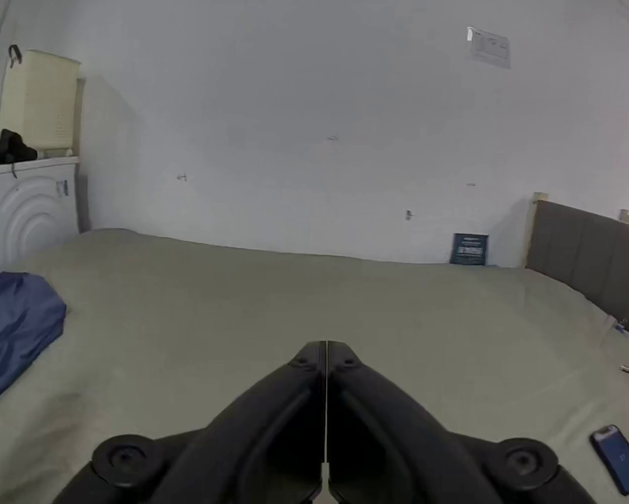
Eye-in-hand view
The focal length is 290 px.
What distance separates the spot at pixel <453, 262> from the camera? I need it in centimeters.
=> I'd estimate 116.2 cm.
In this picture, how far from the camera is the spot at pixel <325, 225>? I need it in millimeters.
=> Depth: 1152 mm.
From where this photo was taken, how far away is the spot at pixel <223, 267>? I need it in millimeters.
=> 927 mm from the camera.
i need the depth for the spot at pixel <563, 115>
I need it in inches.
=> Estimated at 35.7 in.
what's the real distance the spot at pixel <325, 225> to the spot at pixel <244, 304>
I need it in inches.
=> Close to 21.7 in.
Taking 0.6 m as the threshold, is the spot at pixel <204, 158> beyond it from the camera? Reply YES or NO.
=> YES
